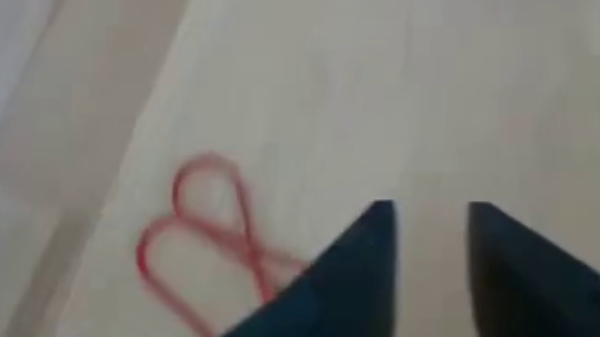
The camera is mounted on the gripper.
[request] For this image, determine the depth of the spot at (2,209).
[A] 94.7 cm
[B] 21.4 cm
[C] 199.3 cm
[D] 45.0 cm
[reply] [B]
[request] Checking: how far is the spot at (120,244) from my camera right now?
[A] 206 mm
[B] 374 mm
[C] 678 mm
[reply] [A]
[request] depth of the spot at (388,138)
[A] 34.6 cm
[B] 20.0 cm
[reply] [B]
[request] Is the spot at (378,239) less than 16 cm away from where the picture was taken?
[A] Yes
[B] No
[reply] [A]
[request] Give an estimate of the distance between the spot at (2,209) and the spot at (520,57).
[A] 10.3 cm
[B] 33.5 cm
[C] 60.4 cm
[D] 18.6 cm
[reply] [D]
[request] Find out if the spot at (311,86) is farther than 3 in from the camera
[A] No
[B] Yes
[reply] [B]
